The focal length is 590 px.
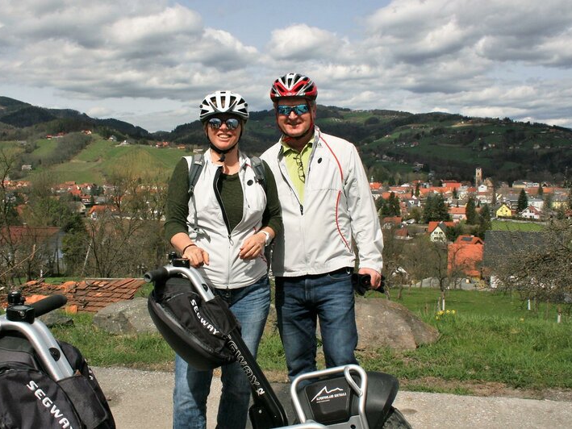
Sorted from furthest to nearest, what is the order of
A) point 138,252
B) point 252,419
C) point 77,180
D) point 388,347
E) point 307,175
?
1. point 77,180
2. point 138,252
3. point 388,347
4. point 307,175
5. point 252,419

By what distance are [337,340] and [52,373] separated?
1.52m

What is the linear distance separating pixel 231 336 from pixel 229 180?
2.67ft

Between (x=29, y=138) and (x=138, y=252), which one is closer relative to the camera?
(x=138, y=252)

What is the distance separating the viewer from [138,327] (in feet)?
21.0

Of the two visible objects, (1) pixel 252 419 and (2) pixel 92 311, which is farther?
(2) pixel 92 311

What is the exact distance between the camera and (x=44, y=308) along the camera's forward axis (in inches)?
83.1

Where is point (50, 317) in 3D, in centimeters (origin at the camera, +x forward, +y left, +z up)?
(685, 280, -122)

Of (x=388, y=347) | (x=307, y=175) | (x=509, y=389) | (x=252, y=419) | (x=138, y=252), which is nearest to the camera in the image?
(x=252, y=419)

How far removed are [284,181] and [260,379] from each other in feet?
3.50

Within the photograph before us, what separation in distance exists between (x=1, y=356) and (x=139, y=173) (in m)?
36.0

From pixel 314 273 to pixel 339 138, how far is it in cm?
79

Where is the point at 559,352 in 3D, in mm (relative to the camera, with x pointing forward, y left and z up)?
(5445, -2483, -1258)

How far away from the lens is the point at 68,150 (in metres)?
73.5

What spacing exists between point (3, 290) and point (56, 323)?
340 centimetres

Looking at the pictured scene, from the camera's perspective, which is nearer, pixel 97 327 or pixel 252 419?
pixel 252 419

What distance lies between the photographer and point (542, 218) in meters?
15.8

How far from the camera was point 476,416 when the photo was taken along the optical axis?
4.03m

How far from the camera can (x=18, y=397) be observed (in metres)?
1.67

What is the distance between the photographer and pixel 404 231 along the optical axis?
157 ft

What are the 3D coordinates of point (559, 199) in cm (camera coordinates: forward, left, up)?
(1574, -718, 39)

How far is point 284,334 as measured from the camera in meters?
3.11

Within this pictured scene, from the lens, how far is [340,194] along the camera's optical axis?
304 centimetres
